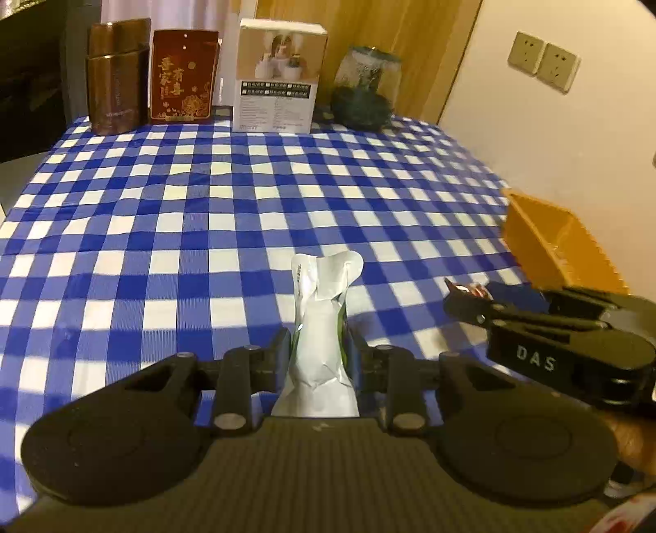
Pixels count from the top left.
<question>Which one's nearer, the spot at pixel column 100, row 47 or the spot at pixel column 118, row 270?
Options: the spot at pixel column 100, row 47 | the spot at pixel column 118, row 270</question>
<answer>the spot at pixel column 118, row 270</answer>
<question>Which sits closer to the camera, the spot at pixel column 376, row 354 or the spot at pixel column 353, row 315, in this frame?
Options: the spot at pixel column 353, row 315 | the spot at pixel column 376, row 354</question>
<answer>the spot at pixel column 376, row 354</answer>
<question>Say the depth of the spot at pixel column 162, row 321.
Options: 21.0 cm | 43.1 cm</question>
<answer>21.0 cm</answer>
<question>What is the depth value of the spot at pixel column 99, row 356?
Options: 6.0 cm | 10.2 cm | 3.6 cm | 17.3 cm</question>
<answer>17.3 cm</answer>
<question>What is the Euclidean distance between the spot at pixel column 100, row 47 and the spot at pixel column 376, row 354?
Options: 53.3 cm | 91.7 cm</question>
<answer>53.3 cm</answer>
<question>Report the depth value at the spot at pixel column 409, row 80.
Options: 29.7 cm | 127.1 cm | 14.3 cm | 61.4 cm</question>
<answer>61.4 cm</answer>
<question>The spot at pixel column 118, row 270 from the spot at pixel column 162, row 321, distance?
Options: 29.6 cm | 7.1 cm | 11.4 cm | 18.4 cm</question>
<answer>7.1 cm</answer>
